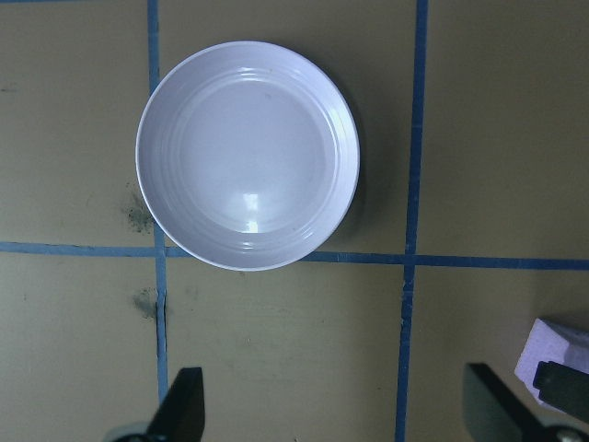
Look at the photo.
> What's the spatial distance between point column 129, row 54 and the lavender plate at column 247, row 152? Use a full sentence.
In the real scene, point column 129, row 54 and the lavender plate at column 247, row 152 are separated by 14.4 cm, point to point.
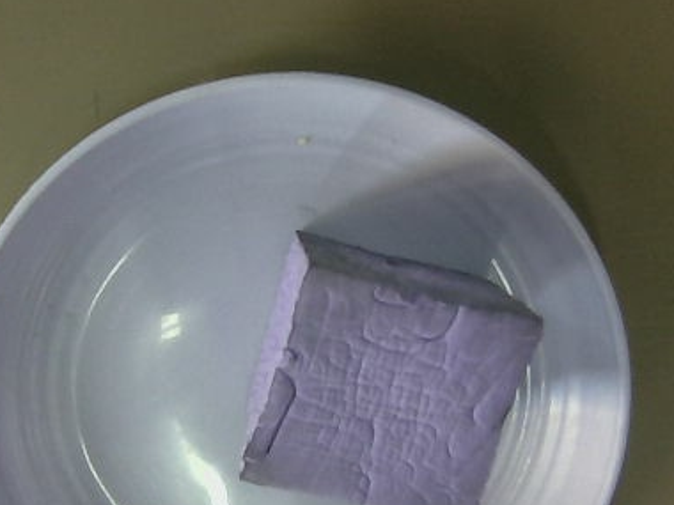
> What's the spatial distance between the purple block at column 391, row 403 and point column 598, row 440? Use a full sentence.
In the real scene, the purple block at column 391, row 403 and point column 598, row 440 are separated by 8.4 cm, point to point.
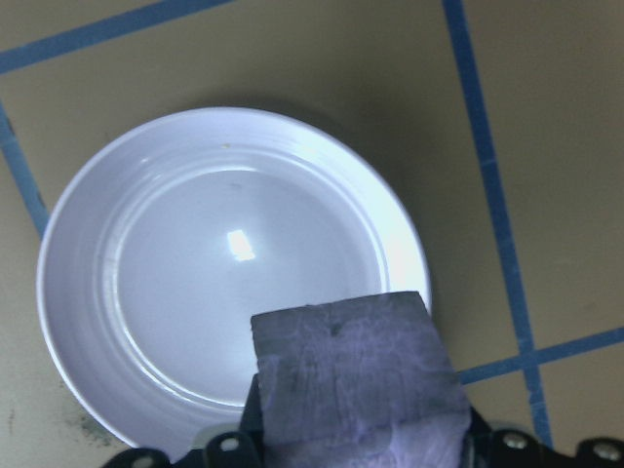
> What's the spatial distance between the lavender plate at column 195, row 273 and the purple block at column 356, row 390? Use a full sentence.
In the real scene, the lavender plate at column 195, row 273 and the purple block at column 356, row 390 are separated by 14.0 cm, point to point.
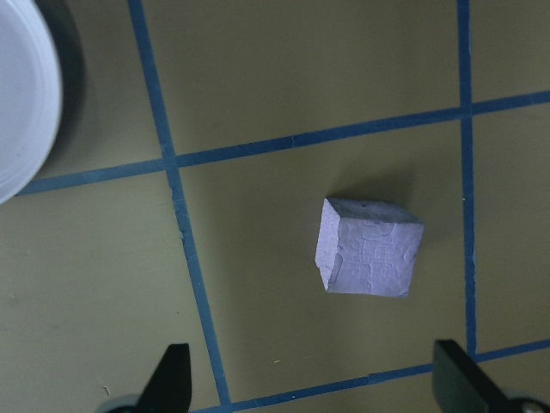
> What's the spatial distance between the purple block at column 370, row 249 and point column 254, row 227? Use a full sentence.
In the real scene, the purple block at column 370, row 249 and point column 254, row 227 are separated by 10.0 cm, point to point.
